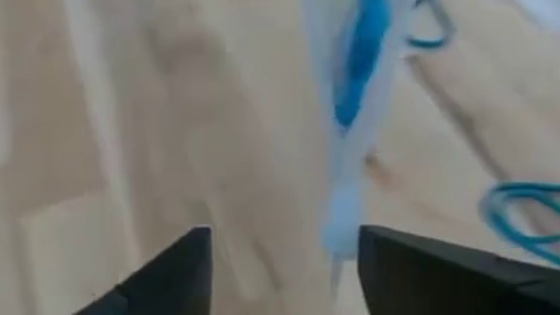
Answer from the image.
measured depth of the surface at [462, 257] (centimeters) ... 7.8
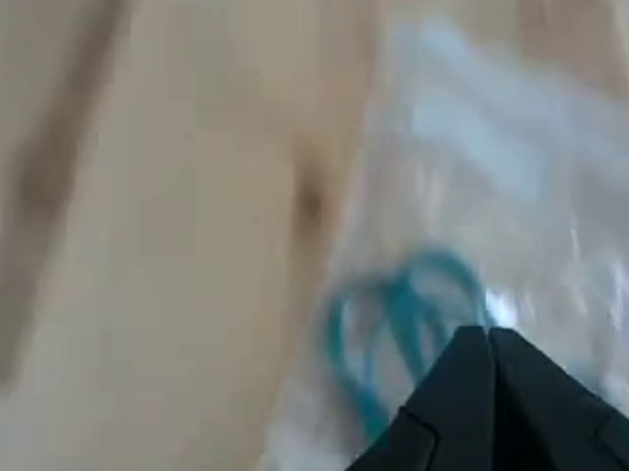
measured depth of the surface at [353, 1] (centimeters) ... 19.7
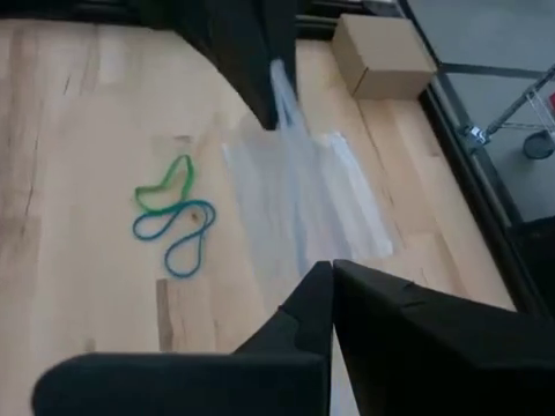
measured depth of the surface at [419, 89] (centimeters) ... 50.2
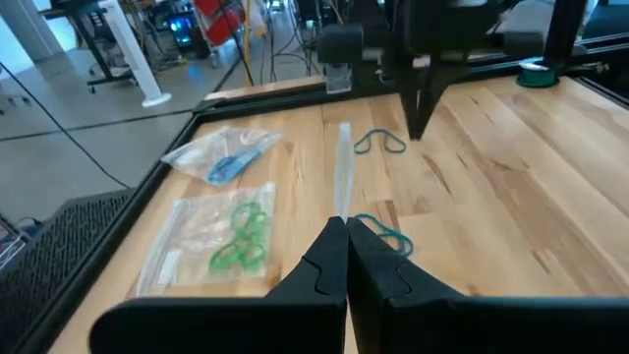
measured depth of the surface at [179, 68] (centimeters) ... 417.3
